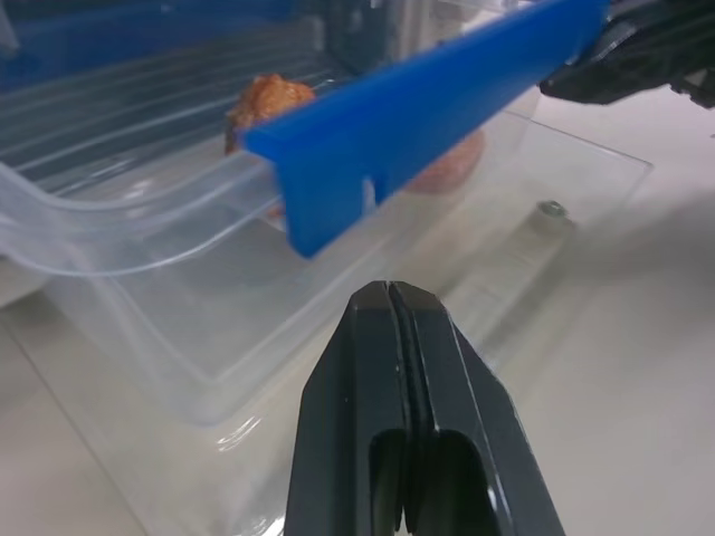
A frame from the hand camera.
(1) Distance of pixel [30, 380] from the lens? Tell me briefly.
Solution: The camera's distance to pixel [30, 380] comes out to 14.0 centimeters.
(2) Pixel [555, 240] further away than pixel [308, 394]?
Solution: Yes
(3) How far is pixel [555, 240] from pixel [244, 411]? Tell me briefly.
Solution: Pixel [555, 240] and pixel [244, 411] are 15.1 centimeters apart.
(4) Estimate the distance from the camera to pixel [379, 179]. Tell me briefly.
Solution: The distance from the camera to pixel [379, 179] is 9.6 centimeters.
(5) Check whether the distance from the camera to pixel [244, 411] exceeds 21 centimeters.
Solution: No
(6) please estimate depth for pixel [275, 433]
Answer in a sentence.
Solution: From the viewpoint of this photo, pixel [275, 433] is 13.1 centimeters away.
